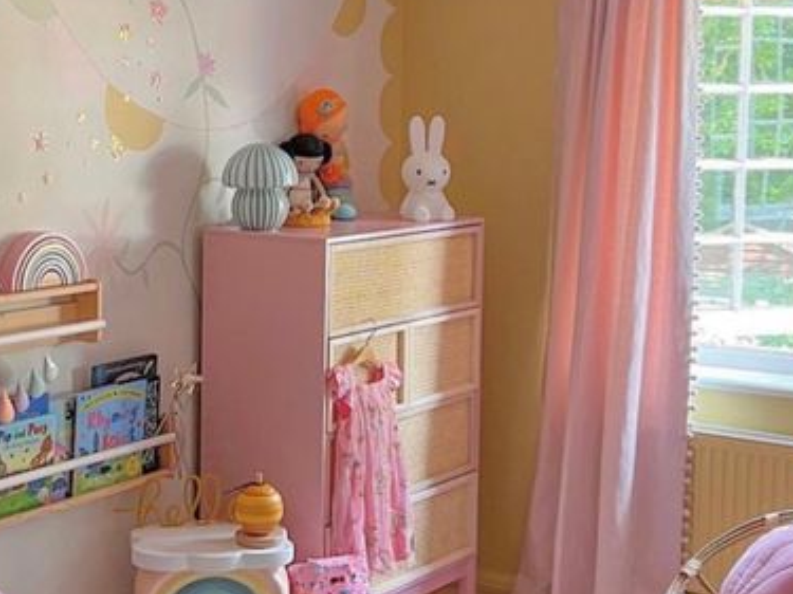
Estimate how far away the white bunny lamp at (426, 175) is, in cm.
438.3
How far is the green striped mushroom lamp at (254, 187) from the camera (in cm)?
397.3
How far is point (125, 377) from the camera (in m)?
3.926
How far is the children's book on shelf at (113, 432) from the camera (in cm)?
382.4
